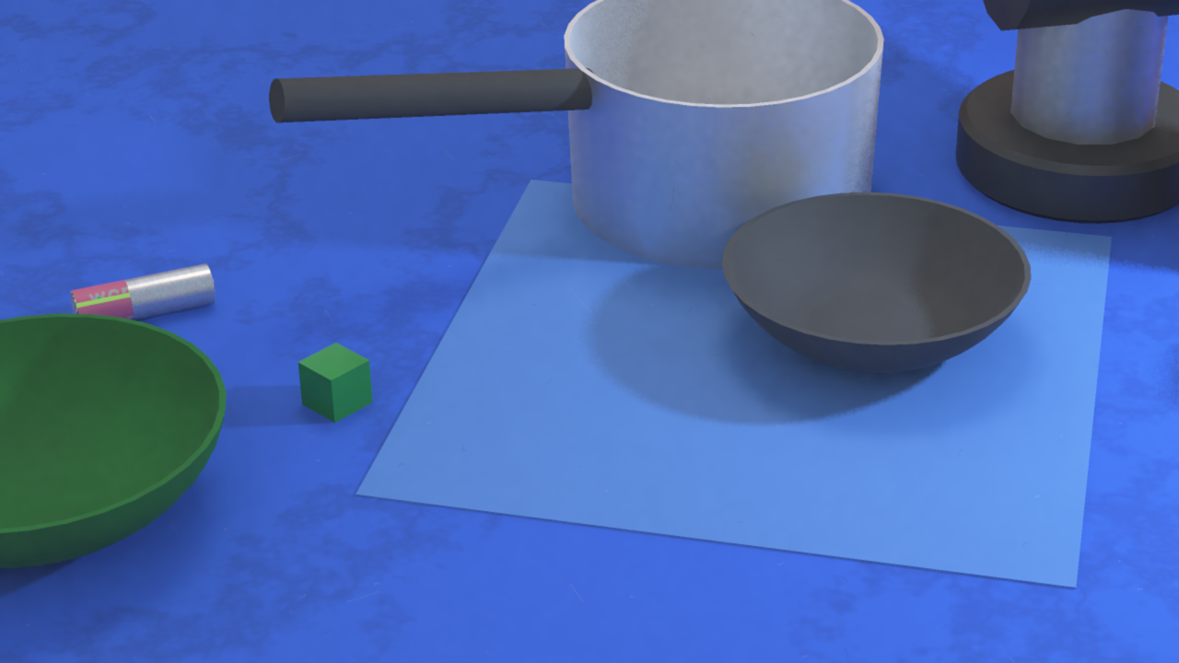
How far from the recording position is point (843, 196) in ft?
3.960

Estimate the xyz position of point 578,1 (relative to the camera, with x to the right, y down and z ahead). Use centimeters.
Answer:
(-0.7, -21.6, 152.8)

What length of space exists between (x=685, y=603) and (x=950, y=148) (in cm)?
44.9

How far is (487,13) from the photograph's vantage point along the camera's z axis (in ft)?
4.968

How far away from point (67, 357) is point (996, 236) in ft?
1.509

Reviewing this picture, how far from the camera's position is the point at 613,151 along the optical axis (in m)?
1.214

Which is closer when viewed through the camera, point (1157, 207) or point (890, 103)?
point (1157, 207)

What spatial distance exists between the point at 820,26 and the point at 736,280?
0.721 ft

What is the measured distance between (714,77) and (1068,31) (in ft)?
0.695

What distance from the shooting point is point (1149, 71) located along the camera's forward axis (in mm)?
1253

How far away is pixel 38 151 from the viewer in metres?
1.355

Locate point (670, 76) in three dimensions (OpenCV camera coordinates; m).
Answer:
(0.046, -0.146, 1.340)

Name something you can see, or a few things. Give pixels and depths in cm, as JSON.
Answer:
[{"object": "pot", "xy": [660, 148], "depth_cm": 119.4}, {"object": "battery", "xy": [147, 294], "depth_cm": 118.0}]

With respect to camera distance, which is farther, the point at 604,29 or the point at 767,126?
the point at 604,29

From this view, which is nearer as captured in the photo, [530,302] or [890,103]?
[530,302]

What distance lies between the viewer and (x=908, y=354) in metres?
1.090

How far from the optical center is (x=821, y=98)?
1185mm

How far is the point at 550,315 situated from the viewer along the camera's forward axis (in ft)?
3.893
